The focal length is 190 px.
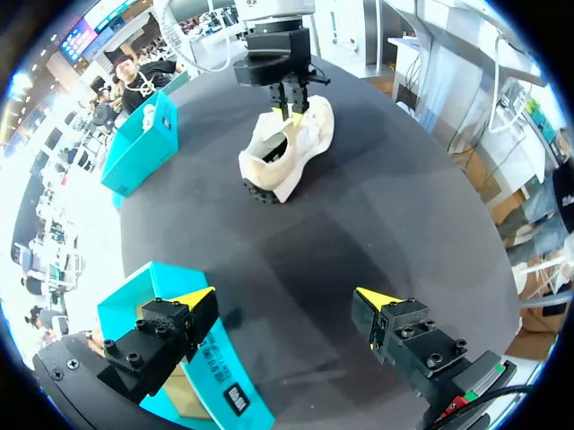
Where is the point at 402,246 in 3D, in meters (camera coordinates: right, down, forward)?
(0.211, 0.050, 0.295)

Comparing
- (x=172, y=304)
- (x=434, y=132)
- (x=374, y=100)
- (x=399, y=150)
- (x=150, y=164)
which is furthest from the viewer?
(x=434, y=132)

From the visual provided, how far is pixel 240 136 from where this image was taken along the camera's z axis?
46.9 centimetres

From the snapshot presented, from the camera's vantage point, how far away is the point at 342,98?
17.50 inches

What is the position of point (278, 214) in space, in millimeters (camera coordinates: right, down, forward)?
(-14, -9, 368)

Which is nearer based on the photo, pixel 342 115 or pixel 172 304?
pixel 172 304

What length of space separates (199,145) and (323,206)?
1.356ft

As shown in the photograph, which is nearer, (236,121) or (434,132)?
(236,121)

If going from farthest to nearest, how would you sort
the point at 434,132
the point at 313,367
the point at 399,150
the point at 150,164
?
the point at 434,132, the point at 150,164, the point at 399,150, the point at 313,367

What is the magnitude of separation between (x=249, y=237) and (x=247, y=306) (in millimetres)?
133

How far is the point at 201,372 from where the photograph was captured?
18.8cm

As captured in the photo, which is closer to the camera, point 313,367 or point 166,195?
point 313,367

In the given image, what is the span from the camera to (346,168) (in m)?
0.369

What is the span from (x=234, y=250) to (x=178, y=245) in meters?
0.160

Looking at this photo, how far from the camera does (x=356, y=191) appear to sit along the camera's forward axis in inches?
13.72

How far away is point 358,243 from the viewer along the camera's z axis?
31.6 centimetres

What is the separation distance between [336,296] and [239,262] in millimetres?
192

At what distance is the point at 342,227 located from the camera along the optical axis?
13.10 inches

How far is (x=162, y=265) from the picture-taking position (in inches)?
10.04

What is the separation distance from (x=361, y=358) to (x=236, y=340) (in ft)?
0.768

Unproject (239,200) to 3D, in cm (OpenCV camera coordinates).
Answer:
(-10.0, -4.1, 40.0)

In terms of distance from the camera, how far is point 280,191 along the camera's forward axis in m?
0.349

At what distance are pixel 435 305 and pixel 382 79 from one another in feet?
7.056
